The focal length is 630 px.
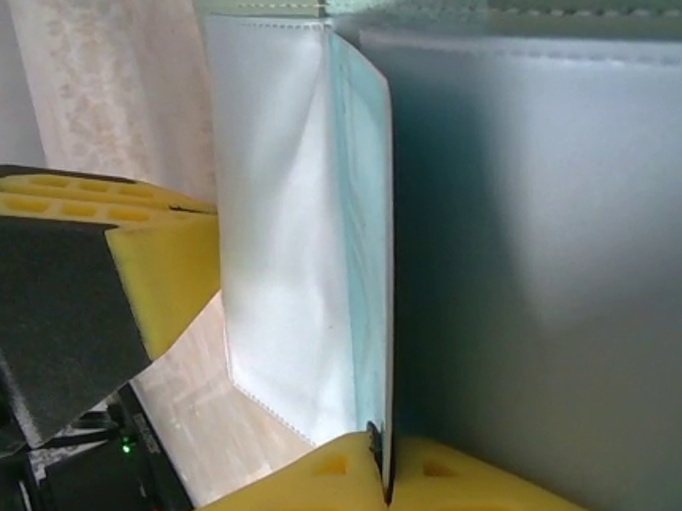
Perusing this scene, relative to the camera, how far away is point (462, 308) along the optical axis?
8.4cm

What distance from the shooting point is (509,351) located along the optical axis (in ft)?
0.256

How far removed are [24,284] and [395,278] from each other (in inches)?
3.44

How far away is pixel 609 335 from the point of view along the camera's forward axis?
0.065m

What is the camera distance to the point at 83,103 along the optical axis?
1.121ft

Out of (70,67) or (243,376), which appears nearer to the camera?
(243,376)

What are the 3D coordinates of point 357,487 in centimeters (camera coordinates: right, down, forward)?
(0.2, 2.8, 7.5)

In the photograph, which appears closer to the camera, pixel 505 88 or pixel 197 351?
pixel 505 88

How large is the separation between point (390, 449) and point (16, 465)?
1.304ft

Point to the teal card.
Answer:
(365, 227)

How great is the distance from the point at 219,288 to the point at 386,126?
10.5 centimetres

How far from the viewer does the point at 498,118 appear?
0.233 feet

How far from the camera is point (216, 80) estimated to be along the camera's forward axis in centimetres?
14.3

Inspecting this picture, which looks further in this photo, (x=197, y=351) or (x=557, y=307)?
(x=197, y=351)

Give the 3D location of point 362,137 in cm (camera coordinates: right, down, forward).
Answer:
(0.3, -1.7, 8.8)

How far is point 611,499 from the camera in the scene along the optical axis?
0.230ft

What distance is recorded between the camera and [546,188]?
68mm

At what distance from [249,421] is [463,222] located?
161mm
